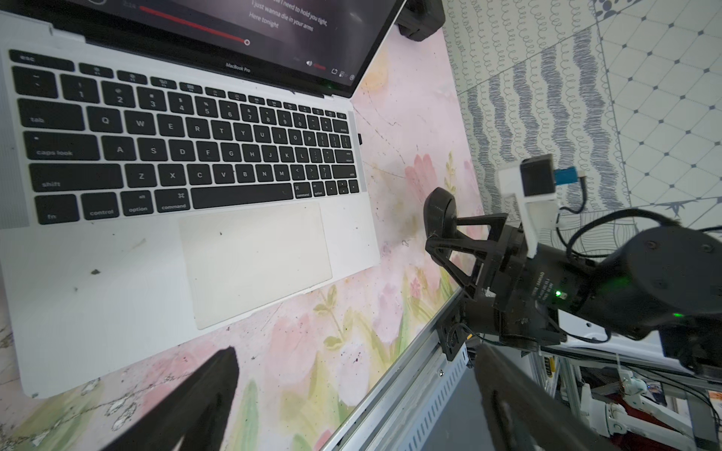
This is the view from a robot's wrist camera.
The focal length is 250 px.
Should someone push the laptop leftward, as the camera sees it, to bring it within the gripper's reach?
[A] yes [B] no
Answer: B
If every pixel's y were replaced by height minus y, which side would the laptop land on, right or left?
[A] left [B] right
Answer: A
